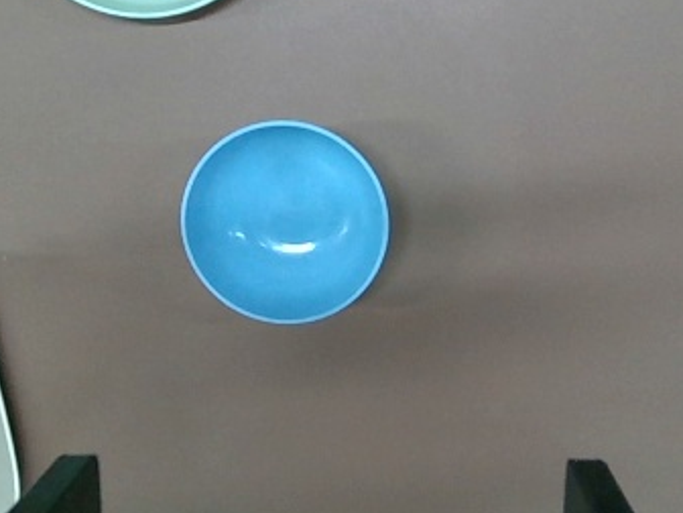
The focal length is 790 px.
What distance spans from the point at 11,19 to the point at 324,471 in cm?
39.7

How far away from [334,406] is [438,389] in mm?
78

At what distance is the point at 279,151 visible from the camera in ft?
1.739

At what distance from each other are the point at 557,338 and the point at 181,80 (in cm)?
32.7

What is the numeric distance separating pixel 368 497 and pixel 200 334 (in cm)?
17.9

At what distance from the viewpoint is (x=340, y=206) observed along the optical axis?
54.6cm

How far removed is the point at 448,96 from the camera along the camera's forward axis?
53.7cm

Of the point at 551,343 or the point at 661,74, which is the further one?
the point at 551,343

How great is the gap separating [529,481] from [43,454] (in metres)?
0.370

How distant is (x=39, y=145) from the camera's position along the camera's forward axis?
1.855 feet

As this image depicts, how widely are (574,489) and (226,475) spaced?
0.510 m

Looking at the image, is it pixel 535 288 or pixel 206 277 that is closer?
pixel 206 277

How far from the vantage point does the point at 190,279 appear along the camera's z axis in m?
0.584

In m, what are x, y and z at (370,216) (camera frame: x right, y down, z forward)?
(0.020, -0.028, 0.534)

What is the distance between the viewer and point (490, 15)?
521 mm

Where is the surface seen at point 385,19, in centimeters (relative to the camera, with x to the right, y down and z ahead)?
(3.0, -16.2, 52.7)

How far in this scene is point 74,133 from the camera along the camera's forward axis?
22.11 inches

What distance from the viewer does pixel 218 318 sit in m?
0.590

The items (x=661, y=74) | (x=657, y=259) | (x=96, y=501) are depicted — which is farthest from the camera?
(x=657, y=259)

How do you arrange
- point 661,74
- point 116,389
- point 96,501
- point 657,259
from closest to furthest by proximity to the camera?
point 96,501 → point 661,74 → point 657,259 → point 116,389

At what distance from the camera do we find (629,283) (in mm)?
562

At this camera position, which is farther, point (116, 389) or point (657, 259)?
point (116, 389)

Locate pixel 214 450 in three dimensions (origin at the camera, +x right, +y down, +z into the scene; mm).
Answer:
(-95, 145, 618)
